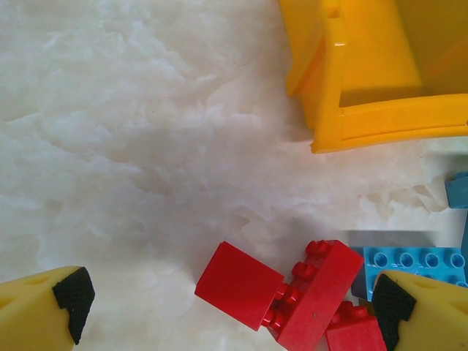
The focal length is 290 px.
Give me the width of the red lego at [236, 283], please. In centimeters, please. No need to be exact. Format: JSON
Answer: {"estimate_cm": 4}
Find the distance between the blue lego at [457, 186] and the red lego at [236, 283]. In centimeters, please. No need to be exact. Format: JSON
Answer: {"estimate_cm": 17}
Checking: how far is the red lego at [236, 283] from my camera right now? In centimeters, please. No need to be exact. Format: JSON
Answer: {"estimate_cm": 15}
